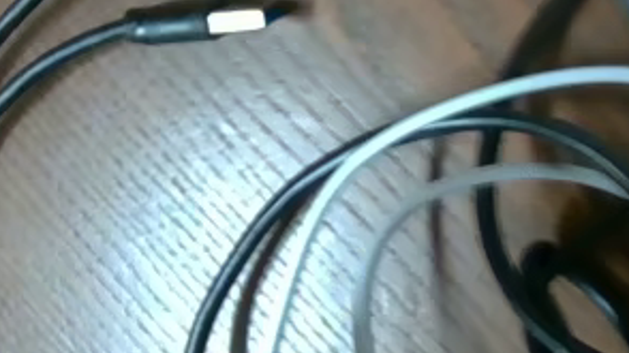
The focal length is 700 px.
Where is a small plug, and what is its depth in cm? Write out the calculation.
Pixel: (187, 20)
Opposite edges: (132, 26), (292, 12)
Span in the image = √((292 − 132)² + (26 − 12)²) = 161 px
True span ≈ 3.7 cm
Depth = focal length × true span / span in the image = 700 × 3.7 / 161 = 16.1 cm
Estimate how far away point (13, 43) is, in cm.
18.4
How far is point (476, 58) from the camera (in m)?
0.146
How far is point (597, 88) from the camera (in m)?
0.139
